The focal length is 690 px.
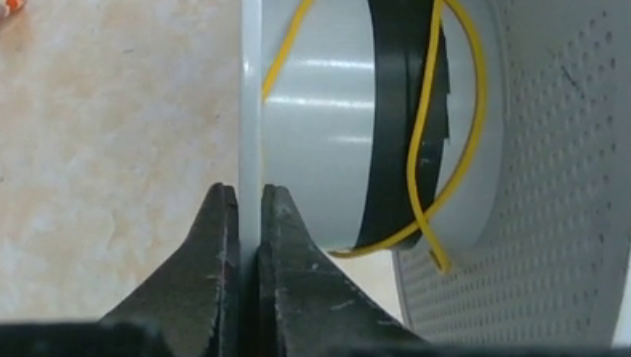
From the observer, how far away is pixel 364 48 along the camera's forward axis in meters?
0.168

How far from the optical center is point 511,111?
0.160 metres

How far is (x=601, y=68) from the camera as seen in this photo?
0.408ft

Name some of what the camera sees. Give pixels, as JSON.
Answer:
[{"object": "thin yellow cable", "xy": [438, 93]}]

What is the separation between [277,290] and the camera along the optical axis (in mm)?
90

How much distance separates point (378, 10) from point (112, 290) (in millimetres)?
353

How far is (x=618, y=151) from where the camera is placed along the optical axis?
4.70 inches

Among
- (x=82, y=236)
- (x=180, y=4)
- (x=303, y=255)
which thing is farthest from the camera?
(x=180, y=4)

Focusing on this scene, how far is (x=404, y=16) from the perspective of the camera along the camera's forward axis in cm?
17.2

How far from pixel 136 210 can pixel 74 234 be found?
4.6 centimetres

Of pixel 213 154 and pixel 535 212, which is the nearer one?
pixel 535 212

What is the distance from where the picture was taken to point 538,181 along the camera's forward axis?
148mm

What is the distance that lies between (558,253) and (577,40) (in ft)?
0.134

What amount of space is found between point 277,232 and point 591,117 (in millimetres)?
60

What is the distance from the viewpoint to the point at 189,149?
48.9 cm

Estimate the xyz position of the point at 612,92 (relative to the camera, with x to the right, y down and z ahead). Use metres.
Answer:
(0.050, -0.015, 0.120)

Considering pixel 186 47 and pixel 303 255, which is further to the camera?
pixel 186 47

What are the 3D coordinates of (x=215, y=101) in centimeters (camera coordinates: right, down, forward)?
(-7.4, -5.6, 49.6)
